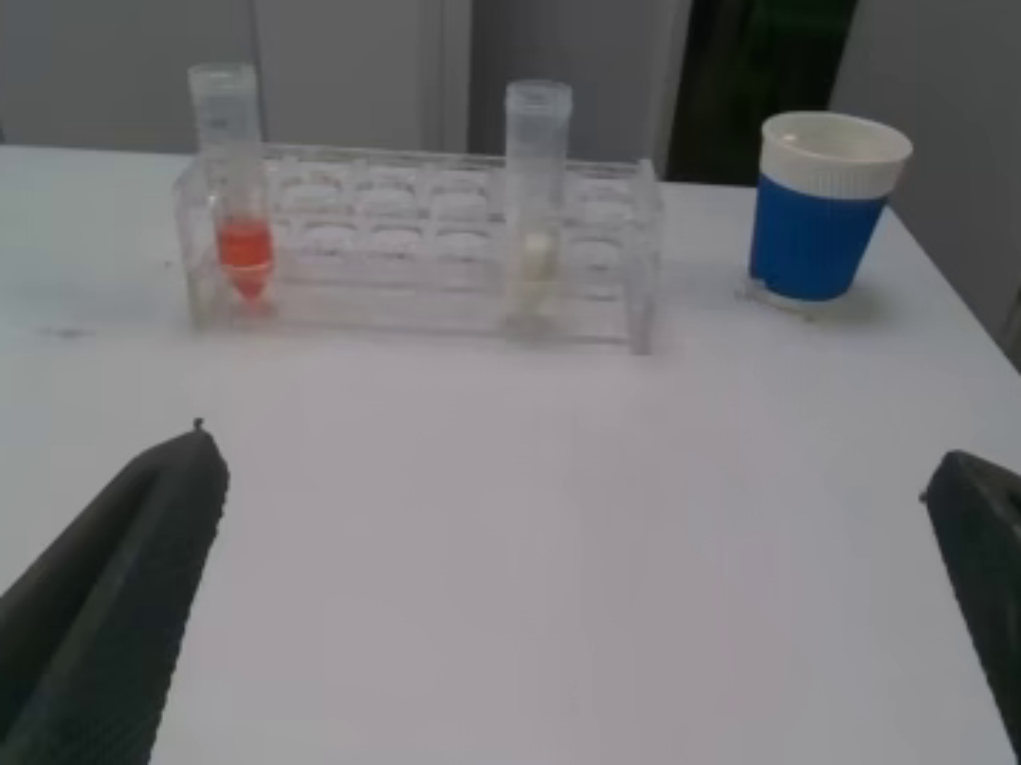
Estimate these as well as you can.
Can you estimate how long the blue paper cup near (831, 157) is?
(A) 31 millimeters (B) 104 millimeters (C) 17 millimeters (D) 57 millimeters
(B) 104 millimeters
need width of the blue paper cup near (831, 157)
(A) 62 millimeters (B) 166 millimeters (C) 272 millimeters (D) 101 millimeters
(A) 62 millimeters
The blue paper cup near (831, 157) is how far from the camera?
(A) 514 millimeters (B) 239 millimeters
(A) 514 millimeters
